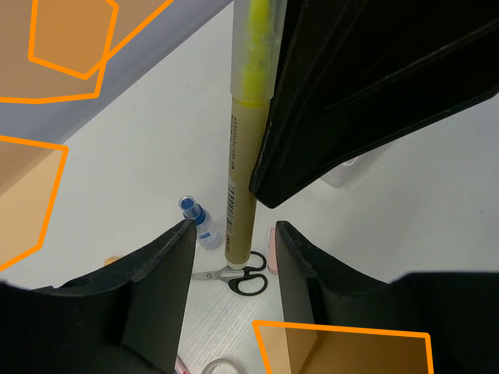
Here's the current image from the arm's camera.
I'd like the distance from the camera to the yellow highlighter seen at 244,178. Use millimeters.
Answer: 99 mm.
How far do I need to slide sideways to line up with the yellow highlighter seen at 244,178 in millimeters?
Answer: 5 mm right.
